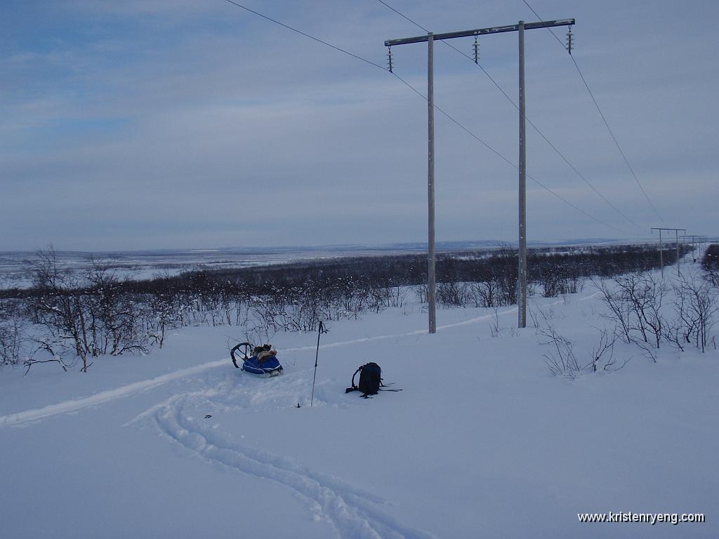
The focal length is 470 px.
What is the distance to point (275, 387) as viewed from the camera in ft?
27.0

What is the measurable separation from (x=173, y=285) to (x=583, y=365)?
25.8 m

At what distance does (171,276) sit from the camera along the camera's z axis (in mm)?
40281

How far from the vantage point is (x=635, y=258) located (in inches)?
2441

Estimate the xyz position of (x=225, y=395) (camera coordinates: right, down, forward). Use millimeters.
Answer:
(-2267, 2136, 8047)

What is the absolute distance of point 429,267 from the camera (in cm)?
1338

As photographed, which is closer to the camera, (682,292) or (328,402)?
(328,402)

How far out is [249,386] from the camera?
338 inches

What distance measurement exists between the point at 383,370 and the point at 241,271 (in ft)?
149

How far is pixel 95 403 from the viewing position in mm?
7906

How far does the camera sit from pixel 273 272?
49938 mm

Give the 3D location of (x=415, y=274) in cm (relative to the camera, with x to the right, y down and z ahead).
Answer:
(567, 46, 4819)

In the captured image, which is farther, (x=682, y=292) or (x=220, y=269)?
(x=220, y=269)

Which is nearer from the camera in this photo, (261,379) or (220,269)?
(261,379)

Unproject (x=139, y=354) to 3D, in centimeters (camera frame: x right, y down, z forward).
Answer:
(-578, 222, 1248)

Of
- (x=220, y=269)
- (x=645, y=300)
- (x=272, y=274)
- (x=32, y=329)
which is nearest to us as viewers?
(x=645, y=300)

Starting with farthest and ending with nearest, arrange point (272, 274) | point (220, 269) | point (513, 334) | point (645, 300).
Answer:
1. point (220, 269)
2. point (272, 274)
3. point (513, 334)
4. point (645, 300)

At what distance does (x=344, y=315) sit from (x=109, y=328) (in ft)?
34.5

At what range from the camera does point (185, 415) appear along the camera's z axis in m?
6.92

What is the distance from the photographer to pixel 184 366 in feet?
35.0

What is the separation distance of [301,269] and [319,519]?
164 feet

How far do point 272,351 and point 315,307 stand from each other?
11.1 meters

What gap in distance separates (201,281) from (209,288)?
309 centimetres
